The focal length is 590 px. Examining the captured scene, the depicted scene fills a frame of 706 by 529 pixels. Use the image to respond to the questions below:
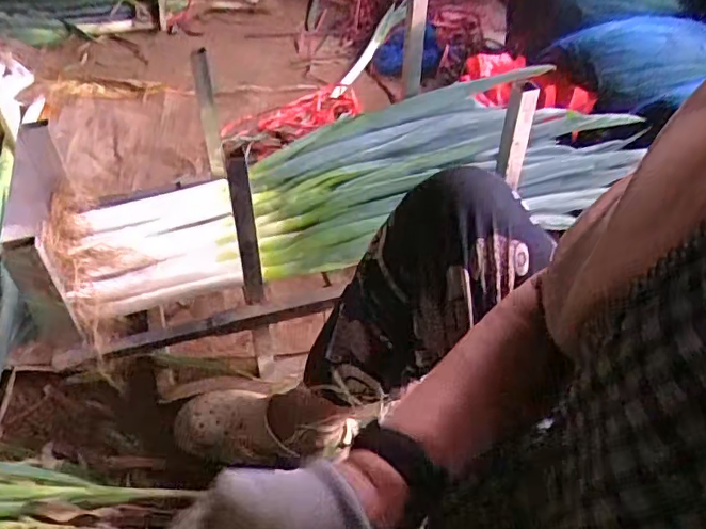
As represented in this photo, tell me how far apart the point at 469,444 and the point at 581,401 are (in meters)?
0.106

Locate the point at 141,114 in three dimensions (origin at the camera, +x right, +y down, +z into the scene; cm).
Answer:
(-50.9, -36.0, 142.3)

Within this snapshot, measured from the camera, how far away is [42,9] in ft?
5.854

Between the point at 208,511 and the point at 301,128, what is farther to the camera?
the point at 301,128

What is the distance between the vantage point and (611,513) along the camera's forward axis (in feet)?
0.871

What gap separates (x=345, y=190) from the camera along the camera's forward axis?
89.7cm

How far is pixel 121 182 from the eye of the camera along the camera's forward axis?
1275 millimetres

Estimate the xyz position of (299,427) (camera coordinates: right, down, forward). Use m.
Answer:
(-0.073, 0.221, 0.804)

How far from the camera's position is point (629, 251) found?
29.4 cm

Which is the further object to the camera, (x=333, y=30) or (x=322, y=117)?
(x=333, y=30)

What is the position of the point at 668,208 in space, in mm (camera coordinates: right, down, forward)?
(147, -26, 277)

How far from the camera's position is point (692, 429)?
0.780ft

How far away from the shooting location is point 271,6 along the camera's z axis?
1.762 meters

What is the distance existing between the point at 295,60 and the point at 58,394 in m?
1.132

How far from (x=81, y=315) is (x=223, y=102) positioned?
2.871 ft

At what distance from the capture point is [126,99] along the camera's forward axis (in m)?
1.440

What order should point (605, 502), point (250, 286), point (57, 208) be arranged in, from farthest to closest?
point (57, 208) > point (250, 286) > point (605, 502)

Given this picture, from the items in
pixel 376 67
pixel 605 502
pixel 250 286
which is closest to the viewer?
pixel 605 502

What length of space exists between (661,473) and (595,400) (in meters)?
0.048

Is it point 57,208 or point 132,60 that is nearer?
point 57,208

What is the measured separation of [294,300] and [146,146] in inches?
33.11

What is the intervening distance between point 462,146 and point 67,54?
130.6 centimetres

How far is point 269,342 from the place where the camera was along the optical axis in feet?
3.255
